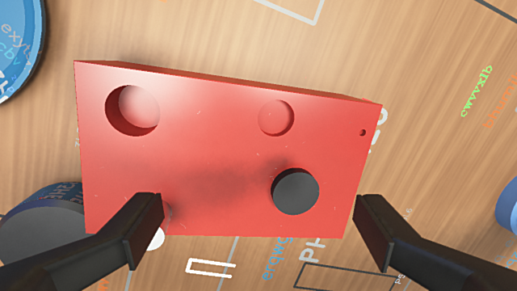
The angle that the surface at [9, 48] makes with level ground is 0°.
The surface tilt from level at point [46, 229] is 0°.
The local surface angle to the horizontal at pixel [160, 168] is 0°.
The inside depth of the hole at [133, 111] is 2.1 cm.
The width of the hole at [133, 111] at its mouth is 3.0 cm.
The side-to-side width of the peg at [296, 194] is 3.3 cm.
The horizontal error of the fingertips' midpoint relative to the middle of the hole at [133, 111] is 7.0 cm.
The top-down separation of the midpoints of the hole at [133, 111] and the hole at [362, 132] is 14.7 cm.
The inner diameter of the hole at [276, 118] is 2.4 cm.
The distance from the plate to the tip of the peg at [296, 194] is 0.8 cm.
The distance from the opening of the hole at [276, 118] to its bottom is 0.7 cm.
